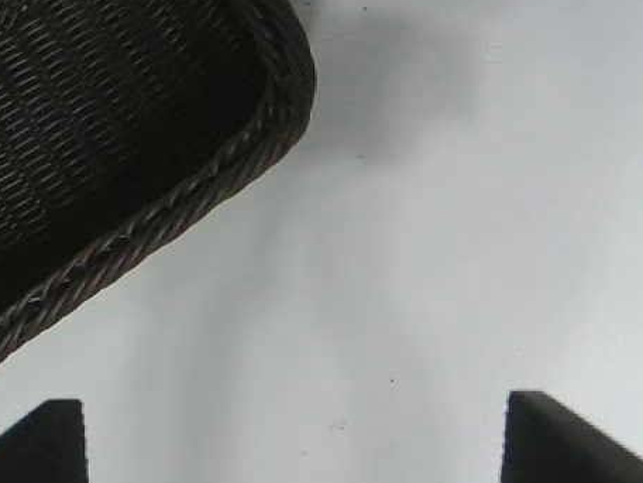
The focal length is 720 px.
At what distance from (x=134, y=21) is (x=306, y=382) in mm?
192

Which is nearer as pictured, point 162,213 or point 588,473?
point 588,473

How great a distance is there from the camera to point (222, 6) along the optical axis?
34.1cm

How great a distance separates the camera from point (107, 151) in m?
0.355

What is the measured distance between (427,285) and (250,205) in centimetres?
9.3

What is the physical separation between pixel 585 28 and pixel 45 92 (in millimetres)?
254

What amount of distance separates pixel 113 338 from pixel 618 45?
26.9cm

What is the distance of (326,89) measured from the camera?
1.139 ft

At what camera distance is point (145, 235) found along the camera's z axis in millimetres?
274

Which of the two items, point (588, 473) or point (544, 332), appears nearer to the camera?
point (588, 473)

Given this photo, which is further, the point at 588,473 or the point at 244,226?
the point at 244,226

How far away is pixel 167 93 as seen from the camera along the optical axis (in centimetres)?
34.6

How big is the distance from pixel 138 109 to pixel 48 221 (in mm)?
73

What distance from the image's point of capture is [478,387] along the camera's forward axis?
12.68 inches

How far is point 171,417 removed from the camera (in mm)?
350

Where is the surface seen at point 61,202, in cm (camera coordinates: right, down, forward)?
(-13.1, -2.0, 35.9)

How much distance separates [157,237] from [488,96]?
0.529ft

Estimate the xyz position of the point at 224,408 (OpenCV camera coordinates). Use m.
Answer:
(-0.046, 0.081, 0.344)

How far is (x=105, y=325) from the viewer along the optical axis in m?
0.361

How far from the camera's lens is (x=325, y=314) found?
1.109ft

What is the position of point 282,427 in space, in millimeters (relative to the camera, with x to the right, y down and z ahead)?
(-18, 87, 338)
